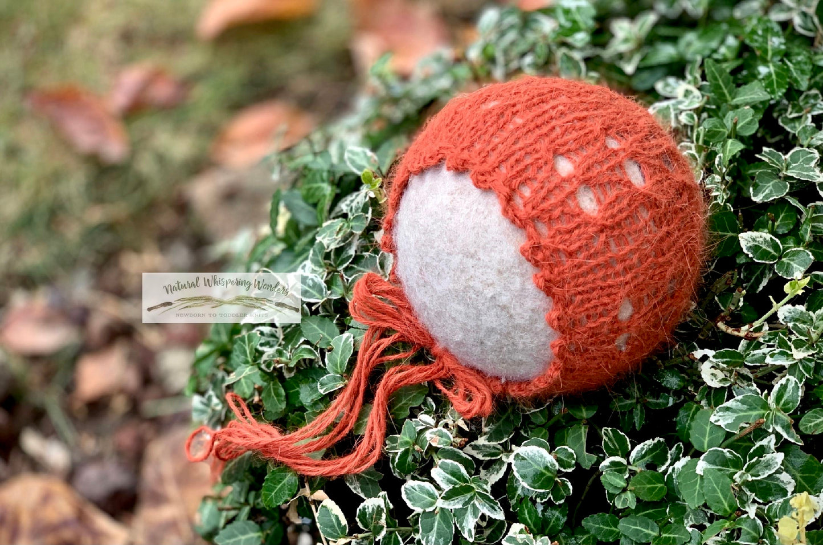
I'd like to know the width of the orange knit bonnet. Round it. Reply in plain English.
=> Edge to edge, the orange knit bonnet spans 11 cm.
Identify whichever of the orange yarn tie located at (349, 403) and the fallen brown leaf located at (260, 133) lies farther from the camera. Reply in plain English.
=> Of the orange yarn tie located at (349, 403) and the fallen brown leaf located at (260, 133), the camera is farther from the fallen brown leaf.
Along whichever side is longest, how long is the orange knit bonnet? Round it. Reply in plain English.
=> The estimate for the length of the orange knit bonnet is 21 cm.
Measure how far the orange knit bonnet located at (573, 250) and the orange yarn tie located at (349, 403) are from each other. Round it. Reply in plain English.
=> The distance of the orange knit bonnet located at (573, 250) from the orange yarn tie located at (349, 403) is about 11 cm.
